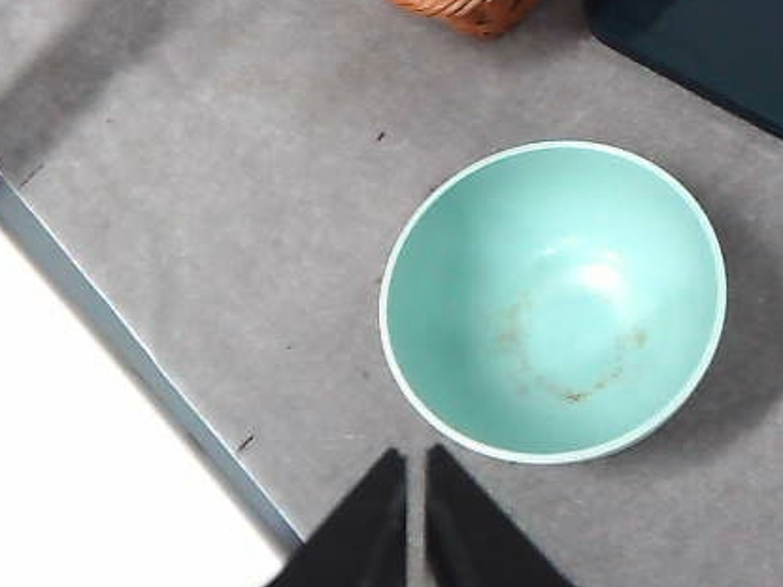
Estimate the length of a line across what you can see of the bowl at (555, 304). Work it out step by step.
Physical size ≈ 11.9 cm
Edges: (380, 302), (727, 302)
Size in pixels = 727 - 380 = 347 px
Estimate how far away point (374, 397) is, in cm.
36.1
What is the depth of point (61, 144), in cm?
48.7
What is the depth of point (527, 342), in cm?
34.7
